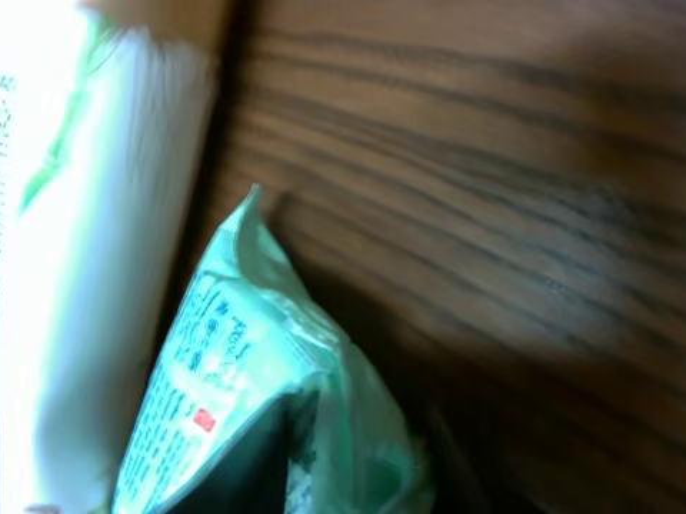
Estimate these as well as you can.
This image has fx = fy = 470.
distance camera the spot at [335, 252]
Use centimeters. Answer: 11.0 cm.
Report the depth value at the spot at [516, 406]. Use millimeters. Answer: 90 mm.
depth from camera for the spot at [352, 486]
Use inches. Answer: 2.9 in.
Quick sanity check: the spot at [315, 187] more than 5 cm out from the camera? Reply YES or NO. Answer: YES.
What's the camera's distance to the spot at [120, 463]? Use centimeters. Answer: 11.9 cm.
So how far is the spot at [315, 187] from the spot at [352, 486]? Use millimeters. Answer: 66 mm.
